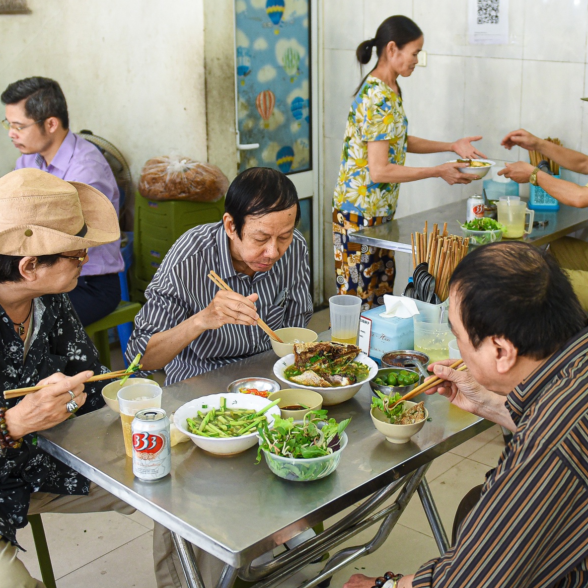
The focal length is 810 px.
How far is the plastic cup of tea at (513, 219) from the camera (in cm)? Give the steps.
Edge pixels: (515, 196), (515, 238)
Actual size ~ 18.9 cm
Size in pixels = 238 - 196 = 42 px
Distance = focal length * actual size / size in pixels = 810 * 18.9 / 42 = 364.5 cm
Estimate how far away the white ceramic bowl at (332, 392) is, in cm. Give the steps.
Edge pixels: (273, 372), (378, 370)
Actual size ~ 26.5 cm
Size in pixels = sqrt((378 - 273)**2 + (372 - 370)**2) = 105 px
Distance = focal length * actual size / size in pixels = 810 * 26.5 / 105 = 204.4 cm
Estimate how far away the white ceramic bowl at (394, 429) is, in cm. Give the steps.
Edge pixels: (372, 422), (425, 422)
Actual size ~ 11.9 cm
Size in pixels = 425 - 372 = 53 px
Distance = focal length * actual size / size in pixels = 810 * 11.9 / 53 = 181.9 cm
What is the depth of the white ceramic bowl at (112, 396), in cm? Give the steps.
Edge pixels: (110, 408), (151, 379)
Actual size ~ 12.4 cm
Size in pixels = sqrt((151 - 110)**2 + (408 - 379)**2) = 50 px
Distance = focal length * actual size / size in pixels = 810 * 12.4 / 50 = 200.9 cm
